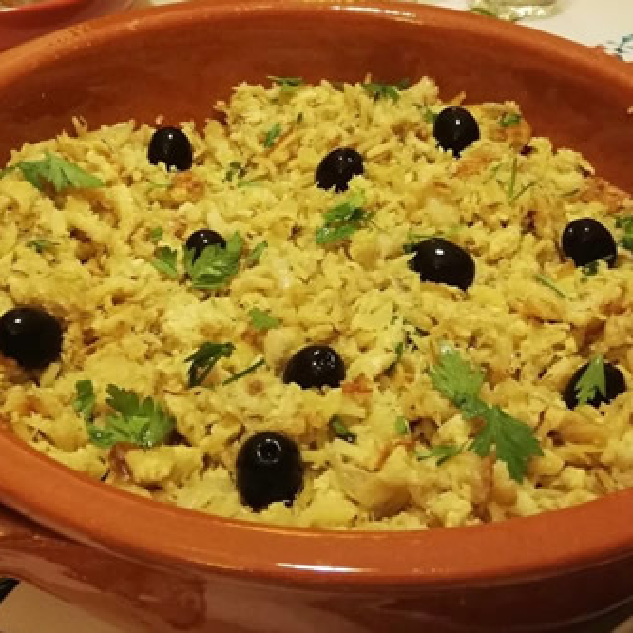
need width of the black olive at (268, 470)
Approximately 1.7 centimetres

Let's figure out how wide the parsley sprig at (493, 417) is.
Approximately 2.2 centimetres

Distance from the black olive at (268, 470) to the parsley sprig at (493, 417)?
Approximately 6.6 centimetres

